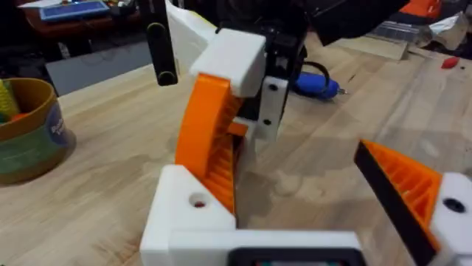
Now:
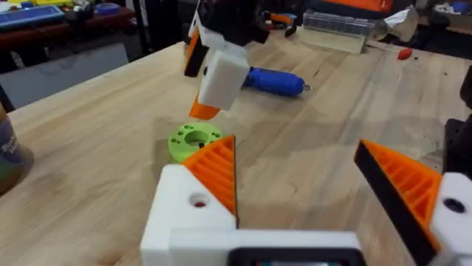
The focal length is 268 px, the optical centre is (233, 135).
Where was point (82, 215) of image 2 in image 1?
[117, 197]
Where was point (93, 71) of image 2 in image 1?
[130, 64]
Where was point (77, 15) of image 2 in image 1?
[121, 10]
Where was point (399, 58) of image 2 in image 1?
[443, 66]
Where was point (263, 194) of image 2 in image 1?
[289, 195]
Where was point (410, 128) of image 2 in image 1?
[450, 141]
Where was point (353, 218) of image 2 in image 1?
[381, 227]
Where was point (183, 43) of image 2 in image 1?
hidden
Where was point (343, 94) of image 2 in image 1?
[379, 100]
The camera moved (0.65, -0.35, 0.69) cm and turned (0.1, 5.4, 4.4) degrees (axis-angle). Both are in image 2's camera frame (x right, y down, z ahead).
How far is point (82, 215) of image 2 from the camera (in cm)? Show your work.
Match in image 1: (117, 197)
Lens distortion: small
With the camera's turn undone = (117, 197) rotated by (-0.1, -5.4, -4.4) degrees = (91, 211)
Disparity in x = 91 − 82 = 9 px, too small to triangulate
Depth by eye ≈ 33.4 cm
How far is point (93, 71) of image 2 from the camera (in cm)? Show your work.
Match in image 1: (130, 64)
Lens distortion: small
With the camera's turn undone = (130, 64) rotated by (-0.1, -5.4, -4.4) degrees = (94, 71)
Disparity in x = 94 − 93 = 1 px, too small to triangulate
Depth by eye ≈ 146.1 cm
